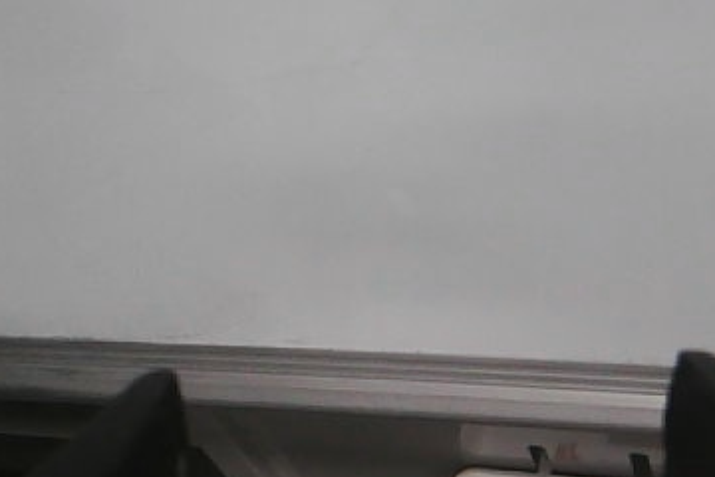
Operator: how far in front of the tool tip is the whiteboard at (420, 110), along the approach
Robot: Around 0.164 m.
